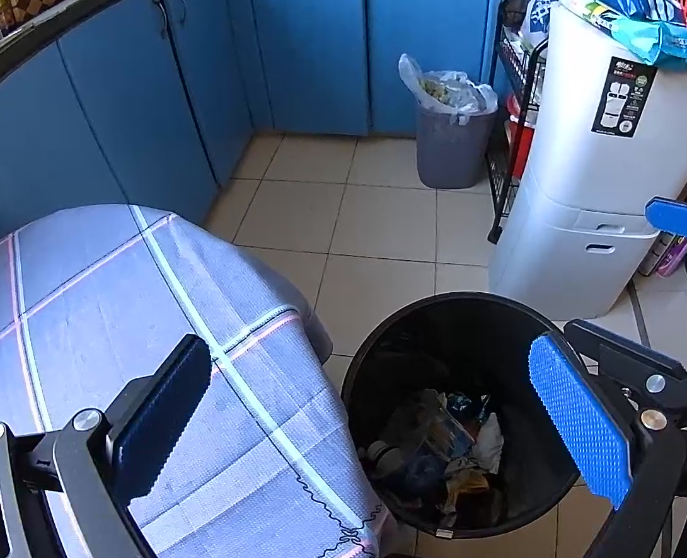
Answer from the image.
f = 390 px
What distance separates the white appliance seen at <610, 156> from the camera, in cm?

Around 50.8 cm.

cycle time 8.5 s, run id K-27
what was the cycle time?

The cycle time was 8.5 s.

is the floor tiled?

yes, it's tiled

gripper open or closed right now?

open

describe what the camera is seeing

A gripper is held over a black round bin with trash in it, beside a surface draped in checked cloth, with blue cabinets, a smaller lined bin and a tall white container on a tiled floor behind.

